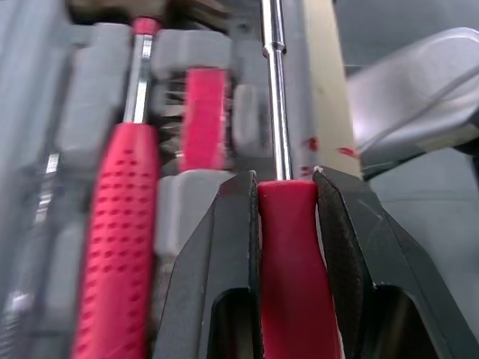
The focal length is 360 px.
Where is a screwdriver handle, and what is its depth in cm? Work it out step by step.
Position in the image: (114, 302)
Edge pixels: (88, 239), (152, 245)
Size in pixels = sqrt((152 - 88)^2 + (245 - 239)^2) = 64 px
Actual size ≈ 2.2 cm
Depth = focal length * actual size / size in pixels = 360 * 2.2 / 64 = 12.4 cm
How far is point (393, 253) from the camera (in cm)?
6.3
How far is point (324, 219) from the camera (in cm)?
8.8
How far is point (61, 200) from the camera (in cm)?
12.9
